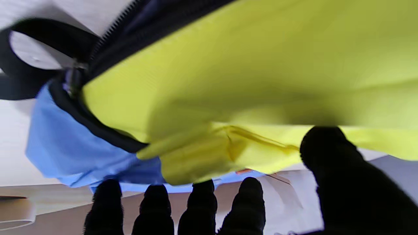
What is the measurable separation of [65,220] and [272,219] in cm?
58.5

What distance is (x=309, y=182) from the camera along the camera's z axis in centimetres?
83.1

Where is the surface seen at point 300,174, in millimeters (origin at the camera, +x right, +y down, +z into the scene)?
(470, 275, 840)

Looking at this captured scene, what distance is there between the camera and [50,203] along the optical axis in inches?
15.84

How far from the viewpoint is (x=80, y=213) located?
43.4 centimetres

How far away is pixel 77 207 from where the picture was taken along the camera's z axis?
44.0 centimetres

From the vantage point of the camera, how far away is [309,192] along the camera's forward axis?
79.0cm

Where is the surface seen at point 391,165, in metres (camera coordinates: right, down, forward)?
(0.881, 0.224, 0.808)

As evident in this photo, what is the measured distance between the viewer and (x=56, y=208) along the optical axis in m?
0.417

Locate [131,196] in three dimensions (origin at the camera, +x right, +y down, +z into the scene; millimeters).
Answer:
(-194, 219, 492)

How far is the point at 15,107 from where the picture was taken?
15.5cm

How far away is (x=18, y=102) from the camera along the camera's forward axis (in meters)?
0.150

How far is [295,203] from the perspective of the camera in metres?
0.696
